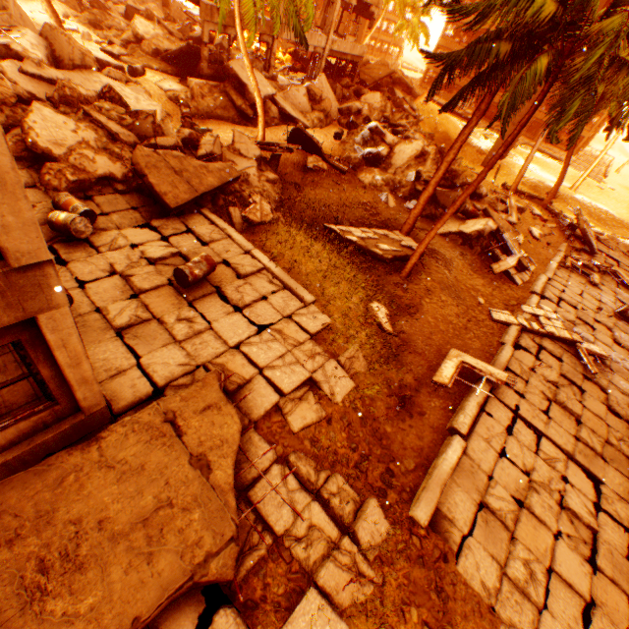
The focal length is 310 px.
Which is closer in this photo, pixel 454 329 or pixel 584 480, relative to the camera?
pixel 584 480

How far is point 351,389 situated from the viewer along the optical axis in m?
7.47

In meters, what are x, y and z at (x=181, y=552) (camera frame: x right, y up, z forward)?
(-1.75, -3.12, 4.12)

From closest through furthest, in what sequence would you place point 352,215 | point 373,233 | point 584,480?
1. point 584,480
2. point 373,233
3. point 352,215

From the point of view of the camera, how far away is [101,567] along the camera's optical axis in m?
3.83

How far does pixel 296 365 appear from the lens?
7273mm

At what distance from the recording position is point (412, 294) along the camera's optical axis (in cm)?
1158

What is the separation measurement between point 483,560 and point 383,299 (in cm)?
699

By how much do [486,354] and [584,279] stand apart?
462 inches

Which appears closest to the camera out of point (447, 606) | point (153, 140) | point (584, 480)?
point (447, 606)

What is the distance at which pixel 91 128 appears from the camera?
10.2 metres

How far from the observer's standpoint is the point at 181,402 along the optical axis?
550 cm

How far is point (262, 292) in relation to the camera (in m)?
8.56

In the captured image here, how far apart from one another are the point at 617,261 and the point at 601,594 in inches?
899

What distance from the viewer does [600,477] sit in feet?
28.1

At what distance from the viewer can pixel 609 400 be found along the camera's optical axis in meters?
10.8

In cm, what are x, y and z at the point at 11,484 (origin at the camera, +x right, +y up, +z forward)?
(-398, -223, 413)

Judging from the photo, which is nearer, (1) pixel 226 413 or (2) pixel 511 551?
(1) pixel 226 413

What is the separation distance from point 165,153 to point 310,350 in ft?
26.0

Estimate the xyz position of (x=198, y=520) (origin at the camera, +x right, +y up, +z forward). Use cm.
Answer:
(-164, -290, 443)

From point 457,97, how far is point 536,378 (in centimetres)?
924

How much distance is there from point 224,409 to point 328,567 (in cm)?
297

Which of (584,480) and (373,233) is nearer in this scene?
(584,480)
